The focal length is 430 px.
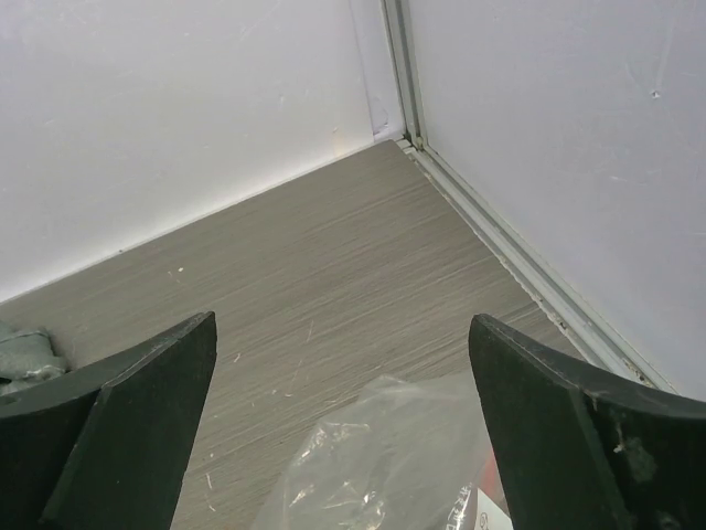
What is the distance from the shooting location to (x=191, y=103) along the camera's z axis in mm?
629

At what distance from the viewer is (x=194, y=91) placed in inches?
24.38

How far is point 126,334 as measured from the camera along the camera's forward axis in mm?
583

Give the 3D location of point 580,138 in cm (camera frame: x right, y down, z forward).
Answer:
(20.2, -11.4, 37.2)

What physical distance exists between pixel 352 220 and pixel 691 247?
0.40 meters

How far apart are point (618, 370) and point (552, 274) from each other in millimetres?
120

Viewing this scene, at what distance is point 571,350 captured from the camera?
41.3cm

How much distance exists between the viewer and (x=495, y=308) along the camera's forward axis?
46.5 cm

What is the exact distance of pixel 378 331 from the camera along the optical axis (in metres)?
0.48

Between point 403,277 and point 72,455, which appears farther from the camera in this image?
point 403,277

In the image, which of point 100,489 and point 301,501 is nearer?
point 100,489

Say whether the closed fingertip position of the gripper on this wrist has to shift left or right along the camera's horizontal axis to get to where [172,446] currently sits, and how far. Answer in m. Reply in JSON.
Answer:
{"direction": "left", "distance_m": 0.043}

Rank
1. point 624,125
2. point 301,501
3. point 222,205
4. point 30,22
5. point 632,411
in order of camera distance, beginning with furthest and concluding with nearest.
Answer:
point 222,205
point 30,22
point 301,501
point 624,125
point 632,411

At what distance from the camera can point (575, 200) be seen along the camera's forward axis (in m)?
0.41

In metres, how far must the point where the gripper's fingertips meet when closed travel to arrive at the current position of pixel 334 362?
0.33

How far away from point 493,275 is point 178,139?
49.7cm

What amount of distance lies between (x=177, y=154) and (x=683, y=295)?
2.150 ft

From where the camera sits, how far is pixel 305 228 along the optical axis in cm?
63.5

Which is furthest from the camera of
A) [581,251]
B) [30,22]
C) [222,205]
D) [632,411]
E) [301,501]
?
[222,205]

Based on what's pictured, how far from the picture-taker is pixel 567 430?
0.08 meters

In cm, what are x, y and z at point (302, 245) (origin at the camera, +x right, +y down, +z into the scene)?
(-6.2, -3.4, 61.0)

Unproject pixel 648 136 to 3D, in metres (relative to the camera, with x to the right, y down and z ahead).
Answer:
(0.215, -0.096, 0.307)

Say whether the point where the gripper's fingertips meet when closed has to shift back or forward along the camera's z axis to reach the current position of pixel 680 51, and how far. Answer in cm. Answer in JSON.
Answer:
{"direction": "forward", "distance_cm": 11.2}

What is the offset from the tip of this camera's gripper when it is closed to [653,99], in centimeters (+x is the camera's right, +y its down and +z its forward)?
(21.0, -13.3, 14.1)

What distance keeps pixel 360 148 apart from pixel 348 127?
0.148 feet

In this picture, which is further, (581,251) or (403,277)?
(403,277)

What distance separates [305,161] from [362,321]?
1.180 feet
